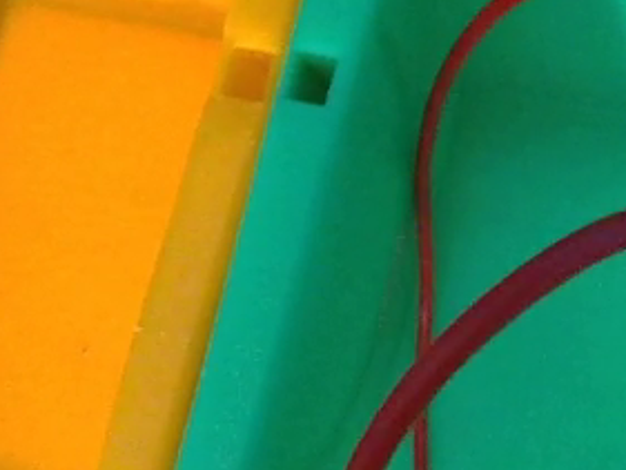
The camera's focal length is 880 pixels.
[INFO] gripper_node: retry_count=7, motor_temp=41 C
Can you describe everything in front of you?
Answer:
On the left is a bright yellow-orange surface with a raised rim, next to a green one that fills the rest of the view. Each has a small square hole near the top, close to where they meet. Two dark red cords, one thin and one thicker, curve over the green area and cross near the bottom.
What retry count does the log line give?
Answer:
The retry count is 7.
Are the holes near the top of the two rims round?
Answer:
No, the holes are roughly square.
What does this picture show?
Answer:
It shows a close view of orange and green plastic-looking surfaces side by side, with red cords running across the green one.
Calculate the distance from the green bin near x=330, y=290 to pixel x=257, y=373.
Answer:
2.0 centimeters
